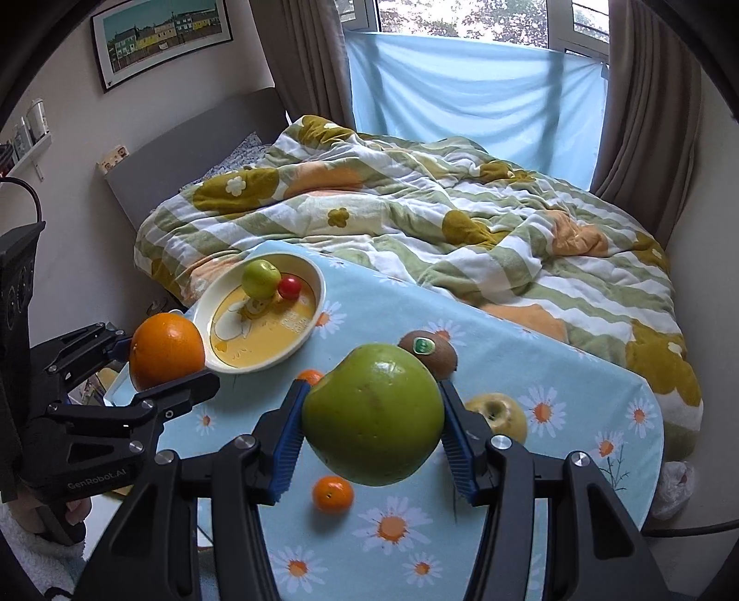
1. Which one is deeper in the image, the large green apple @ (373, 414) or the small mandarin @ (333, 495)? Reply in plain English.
The small mandarin is deeper.
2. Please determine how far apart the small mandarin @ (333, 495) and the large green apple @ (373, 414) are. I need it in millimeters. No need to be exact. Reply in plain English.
It's about 177 millimetres.
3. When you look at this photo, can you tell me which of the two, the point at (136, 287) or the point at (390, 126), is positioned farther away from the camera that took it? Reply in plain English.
My answer is the point at (390, 126).
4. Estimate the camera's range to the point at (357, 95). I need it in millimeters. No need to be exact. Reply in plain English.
It's 1221 millimetres away.
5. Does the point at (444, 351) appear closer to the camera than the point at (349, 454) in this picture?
no
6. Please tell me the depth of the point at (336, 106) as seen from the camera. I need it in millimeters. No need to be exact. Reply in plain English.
Close to 1216 millimetres.
